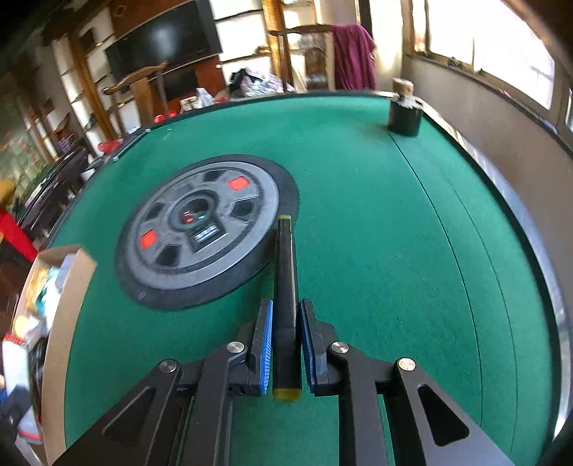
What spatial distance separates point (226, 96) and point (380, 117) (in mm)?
1750

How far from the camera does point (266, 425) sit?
0.106m

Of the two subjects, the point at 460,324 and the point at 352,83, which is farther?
the point at 352,83

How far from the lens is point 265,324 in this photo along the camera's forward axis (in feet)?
0.316

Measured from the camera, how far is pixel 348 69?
755 millimetres

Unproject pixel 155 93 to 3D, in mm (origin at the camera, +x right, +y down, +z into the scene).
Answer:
(-1351, -1631, 1607)

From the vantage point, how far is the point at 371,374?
0.063 metres

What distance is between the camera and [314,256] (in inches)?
6.97

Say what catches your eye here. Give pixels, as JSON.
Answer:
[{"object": "cardboard box", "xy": [73, 272]}]

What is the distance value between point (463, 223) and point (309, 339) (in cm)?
20.8

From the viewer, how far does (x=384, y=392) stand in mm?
65

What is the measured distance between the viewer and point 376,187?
8.54 inches

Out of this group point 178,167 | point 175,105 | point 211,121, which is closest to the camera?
point 178,167

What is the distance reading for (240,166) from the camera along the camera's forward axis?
273 millimetres

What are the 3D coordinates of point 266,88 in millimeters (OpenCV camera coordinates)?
(-129, -1237, 1385)

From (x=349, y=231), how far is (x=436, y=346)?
12.1 cm

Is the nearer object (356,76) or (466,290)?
(466,290)

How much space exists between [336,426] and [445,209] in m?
0.224
